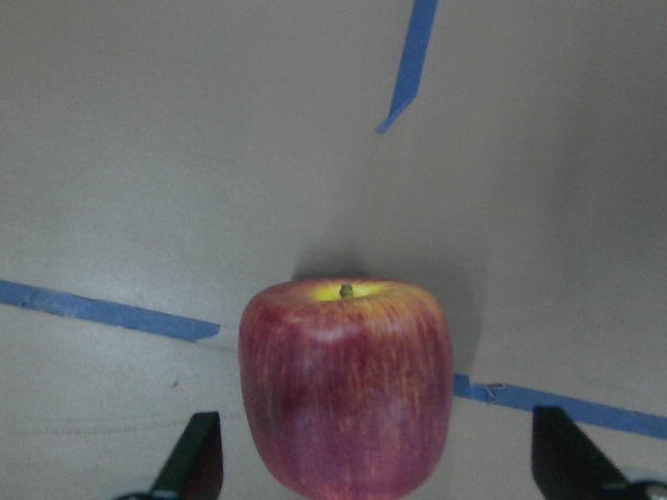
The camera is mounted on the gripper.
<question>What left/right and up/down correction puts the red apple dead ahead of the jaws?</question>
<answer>0.8 cm to the left; 2.0 cm up</answer>
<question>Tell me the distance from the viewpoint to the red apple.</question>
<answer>14.5 cm</answer>
